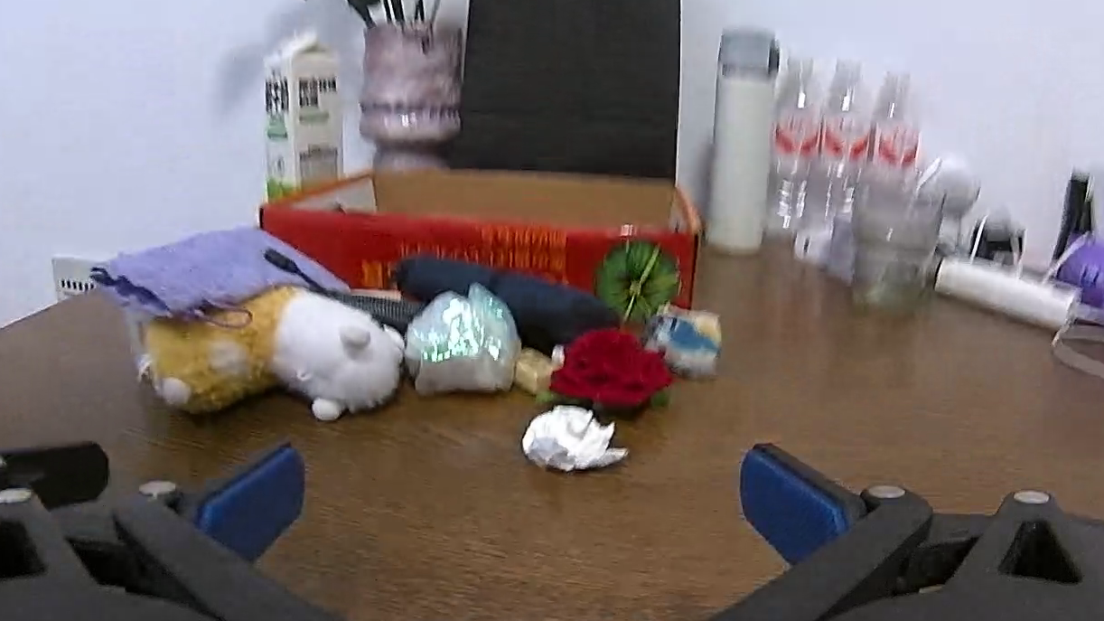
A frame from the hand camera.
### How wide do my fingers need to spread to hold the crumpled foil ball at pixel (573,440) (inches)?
1.6 inches

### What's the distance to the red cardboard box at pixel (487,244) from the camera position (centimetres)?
46.5 centimetres

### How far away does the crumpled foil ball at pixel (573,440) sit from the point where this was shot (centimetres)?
28.6 centimetres

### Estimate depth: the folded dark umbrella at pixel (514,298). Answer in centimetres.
39.6 centimetres

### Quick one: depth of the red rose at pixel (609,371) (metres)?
0.333 metres

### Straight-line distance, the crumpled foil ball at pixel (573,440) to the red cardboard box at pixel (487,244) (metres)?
0.209 metres

